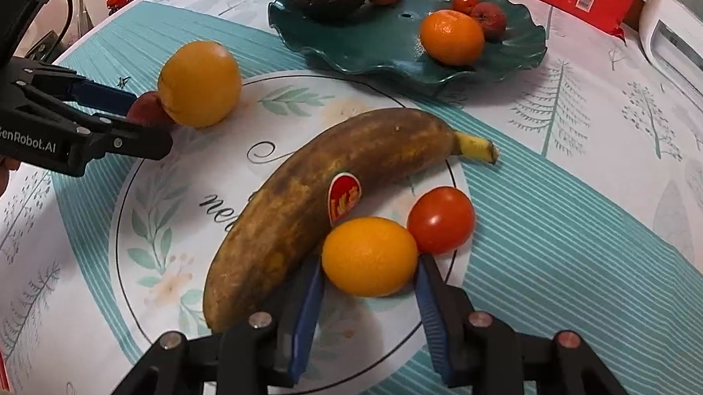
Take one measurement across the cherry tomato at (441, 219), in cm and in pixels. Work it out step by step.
Physical size ≈ 2.6 cm
Edges: (427, 192), (457, 248)
Size in the image = √((457 − 427)² + (248 − 192)²) = 64 px
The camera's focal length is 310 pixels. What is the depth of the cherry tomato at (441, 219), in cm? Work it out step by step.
Depth = focal length × physical size ÷ size in the image = 310 × 2.6 ÷ 64 = 12.6 cm
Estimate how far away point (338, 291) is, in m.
0.123
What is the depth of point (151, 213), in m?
0.139
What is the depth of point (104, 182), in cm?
14.8
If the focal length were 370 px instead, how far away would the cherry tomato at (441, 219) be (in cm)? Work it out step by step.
Depth = focal length × physical size ÷ size in the image = 370 × 2.6 ÷ 64 = 15.0 cm
